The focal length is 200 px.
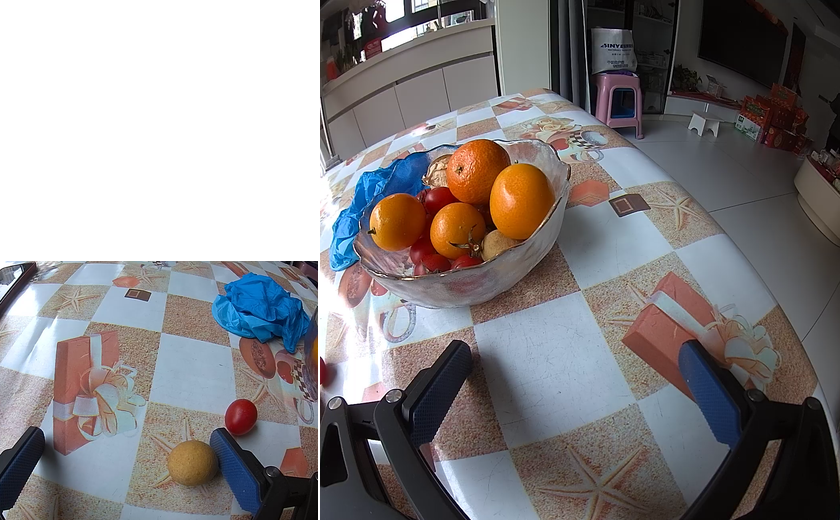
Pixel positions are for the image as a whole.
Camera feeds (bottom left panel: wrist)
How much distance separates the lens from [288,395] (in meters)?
0.151

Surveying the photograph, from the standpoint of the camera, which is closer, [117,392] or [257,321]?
[117,392]

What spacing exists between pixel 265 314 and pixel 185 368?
10.4 centimetres

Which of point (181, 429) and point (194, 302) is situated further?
point (194, 302)

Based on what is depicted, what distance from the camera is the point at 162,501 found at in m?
0.100

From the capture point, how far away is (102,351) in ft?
0.478

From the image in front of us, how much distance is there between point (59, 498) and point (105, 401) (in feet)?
0.225

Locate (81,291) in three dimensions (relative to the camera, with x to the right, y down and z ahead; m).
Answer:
(-0.083, -0.109, 0.186)

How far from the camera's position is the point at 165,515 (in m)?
0.095

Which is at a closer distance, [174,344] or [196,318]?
[174,344]

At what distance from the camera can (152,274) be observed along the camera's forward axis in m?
0.222

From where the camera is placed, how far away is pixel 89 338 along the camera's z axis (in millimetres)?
152

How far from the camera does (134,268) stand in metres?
0.227

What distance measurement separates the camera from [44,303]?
6.71 inches

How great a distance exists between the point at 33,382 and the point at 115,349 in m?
0.069

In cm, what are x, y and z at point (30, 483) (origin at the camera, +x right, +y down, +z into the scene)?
(-7.2, 5.8, 8.9)

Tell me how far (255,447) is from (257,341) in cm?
10.9

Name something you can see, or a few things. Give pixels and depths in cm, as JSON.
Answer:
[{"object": "crumpled blue plastic bag", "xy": [261, 311], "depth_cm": 16.6}, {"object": "single red tomato", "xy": [240, 417], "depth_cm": 11.4}, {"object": "round tan fruit", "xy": [192, 462], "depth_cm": 9.6}, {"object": "checkered tablecloth", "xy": [192, 374], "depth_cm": 14.7}]
